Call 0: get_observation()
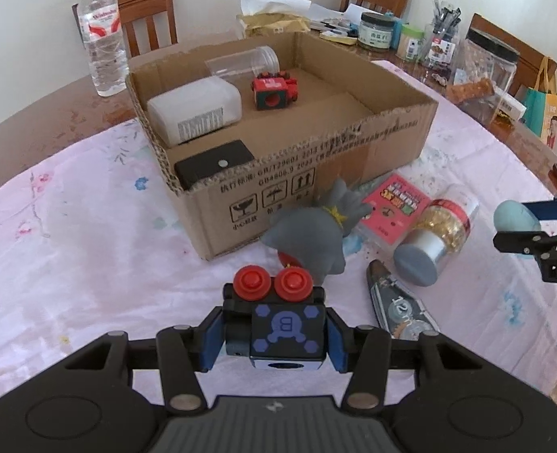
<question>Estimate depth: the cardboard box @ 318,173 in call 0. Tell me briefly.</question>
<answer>About 21.7cm from the camera.</answer>
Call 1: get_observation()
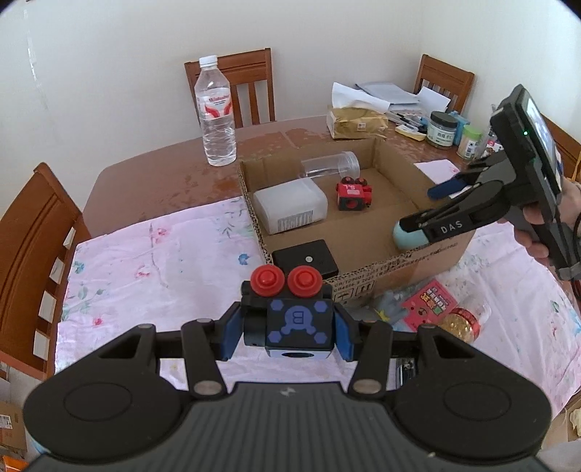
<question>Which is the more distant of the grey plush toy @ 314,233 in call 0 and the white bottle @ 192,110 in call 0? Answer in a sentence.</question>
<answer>The farther one is the white bottle.</answer>
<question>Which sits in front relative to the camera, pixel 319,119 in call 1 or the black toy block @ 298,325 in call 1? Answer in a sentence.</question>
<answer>The black toy block @ 298,325 in call 1 is closest.</answer>
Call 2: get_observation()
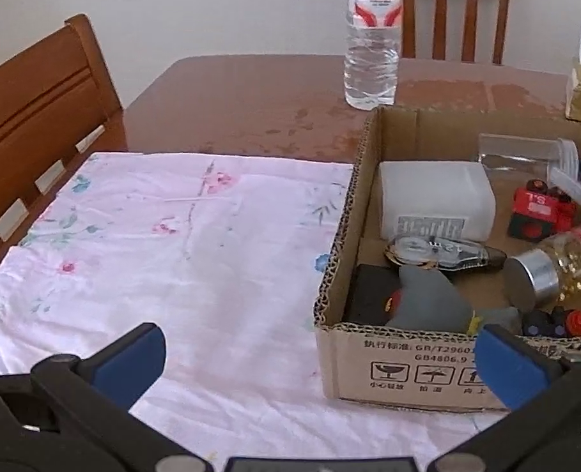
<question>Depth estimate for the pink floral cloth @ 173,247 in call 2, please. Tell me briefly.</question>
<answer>38.8cm.</answer>
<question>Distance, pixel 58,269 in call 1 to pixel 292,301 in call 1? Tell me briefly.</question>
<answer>approx 51.8cm</answer>
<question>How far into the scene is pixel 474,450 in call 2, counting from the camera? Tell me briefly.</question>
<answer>6.3cm, roughly.</answer>
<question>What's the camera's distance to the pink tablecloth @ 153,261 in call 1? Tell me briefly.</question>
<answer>34.7cm or so.</answer>
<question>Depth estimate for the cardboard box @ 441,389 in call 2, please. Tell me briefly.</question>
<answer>Depth: 24.4cm.</answer>
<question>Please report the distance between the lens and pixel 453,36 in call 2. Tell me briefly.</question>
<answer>Close to 114.5cm.</answer>
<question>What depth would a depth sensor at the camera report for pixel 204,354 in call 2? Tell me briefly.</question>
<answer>Approximately 30.8cm.</answer>
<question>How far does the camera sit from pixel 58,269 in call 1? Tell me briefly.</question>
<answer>Looks like 38.8cm.</answer>
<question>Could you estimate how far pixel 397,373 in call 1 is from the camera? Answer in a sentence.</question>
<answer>The depth is 23.2cm.</answer>
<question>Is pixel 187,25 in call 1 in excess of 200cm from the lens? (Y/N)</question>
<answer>N</answer>
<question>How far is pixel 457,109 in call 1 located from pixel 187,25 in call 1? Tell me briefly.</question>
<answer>Looks like 134.6cm.</answer>
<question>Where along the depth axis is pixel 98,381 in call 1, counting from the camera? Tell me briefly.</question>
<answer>Estimated at 5.2cm.</answer>
